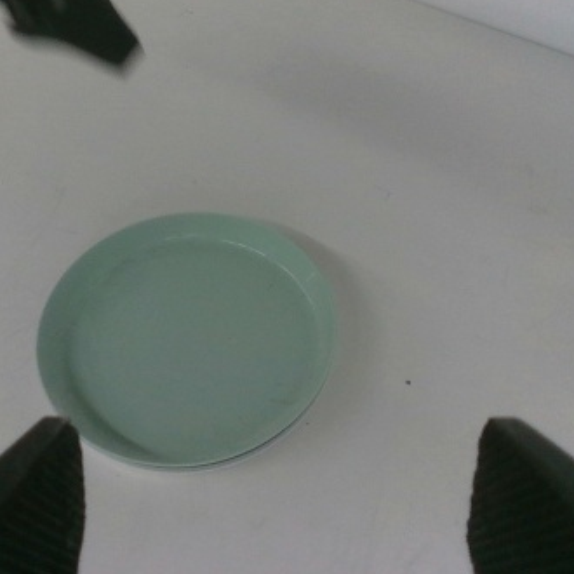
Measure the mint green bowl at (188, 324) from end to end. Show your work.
Real span ≈ 18.3 cm
Edge pixels: (39, 340), (333, 340)
Apparent span = 333 - 39 = 294 px
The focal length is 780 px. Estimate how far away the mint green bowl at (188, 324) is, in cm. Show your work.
Distance from the camera = focal length × real span / apparent span = 780 × 18.3 / 294 = 48.6 cm
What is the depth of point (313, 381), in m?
0.471
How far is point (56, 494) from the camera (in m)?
0.102
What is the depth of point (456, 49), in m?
0.650
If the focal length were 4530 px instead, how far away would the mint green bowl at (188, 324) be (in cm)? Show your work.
Distance from the camera = focal length × real span / apparent span = 4530 × 18.3 / 294 = 282.0 cm
